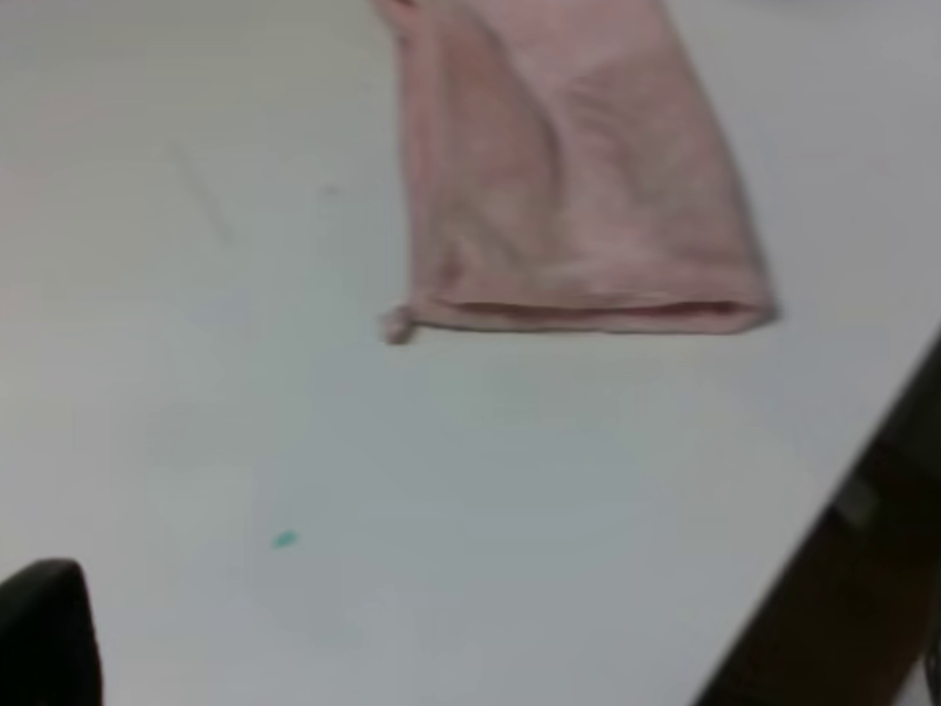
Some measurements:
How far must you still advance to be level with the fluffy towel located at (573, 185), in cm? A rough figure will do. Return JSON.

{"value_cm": 41}

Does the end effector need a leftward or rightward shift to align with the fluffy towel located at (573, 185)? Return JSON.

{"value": "right"}

